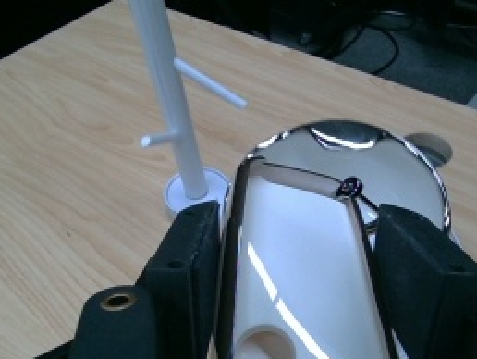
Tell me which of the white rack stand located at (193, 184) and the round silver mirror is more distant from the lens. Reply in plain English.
Probably the white rack stand.
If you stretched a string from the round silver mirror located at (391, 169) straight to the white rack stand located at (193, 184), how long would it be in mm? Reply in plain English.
I get 166 mm.
